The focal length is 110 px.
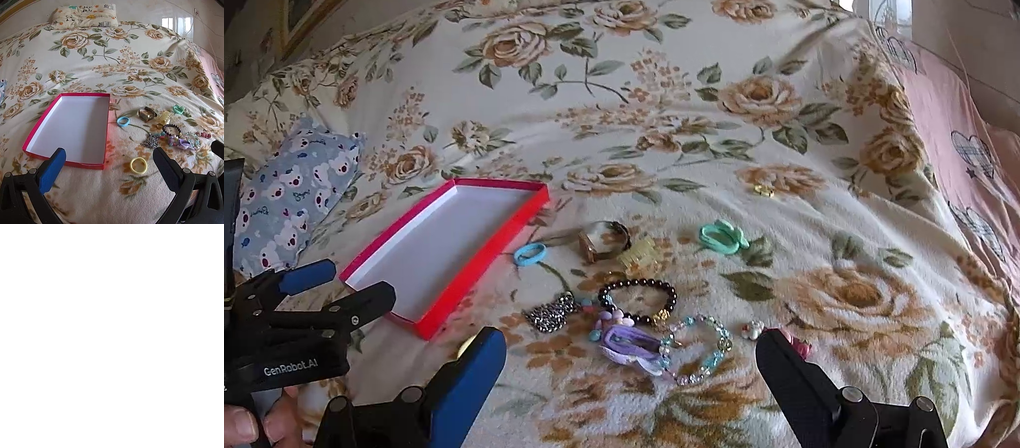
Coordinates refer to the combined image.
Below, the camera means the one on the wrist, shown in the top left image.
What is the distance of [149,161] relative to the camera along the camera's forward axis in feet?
0.663

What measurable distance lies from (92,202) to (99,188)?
0.034m

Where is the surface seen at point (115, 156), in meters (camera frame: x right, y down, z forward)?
(0.009, 0.099, 0.225)

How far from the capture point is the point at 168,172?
0.227 feet

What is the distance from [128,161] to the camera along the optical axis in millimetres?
210

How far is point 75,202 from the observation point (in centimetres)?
14.0

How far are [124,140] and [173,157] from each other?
0.426ft

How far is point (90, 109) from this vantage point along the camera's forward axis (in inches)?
14.70

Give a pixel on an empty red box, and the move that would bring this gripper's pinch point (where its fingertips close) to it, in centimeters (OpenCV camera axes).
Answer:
[38, 127], offset (-22.3, 0.1, 14.2)

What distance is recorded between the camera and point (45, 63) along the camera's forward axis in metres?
0.486

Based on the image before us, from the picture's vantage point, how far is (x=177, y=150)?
215 mm

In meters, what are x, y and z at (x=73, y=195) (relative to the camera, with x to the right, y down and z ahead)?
(-0.076, 0.163, 0.152)

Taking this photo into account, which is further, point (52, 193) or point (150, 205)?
point (52, 193)

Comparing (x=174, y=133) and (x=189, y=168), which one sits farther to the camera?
(x=174, y=133)

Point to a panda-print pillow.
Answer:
(84, 16)

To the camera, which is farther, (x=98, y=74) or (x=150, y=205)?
(x=98, y=74)

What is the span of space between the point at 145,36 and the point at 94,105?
63.5 centimetres

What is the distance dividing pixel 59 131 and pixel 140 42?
0.715m

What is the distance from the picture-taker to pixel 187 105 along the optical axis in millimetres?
370

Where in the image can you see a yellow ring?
(138,165)
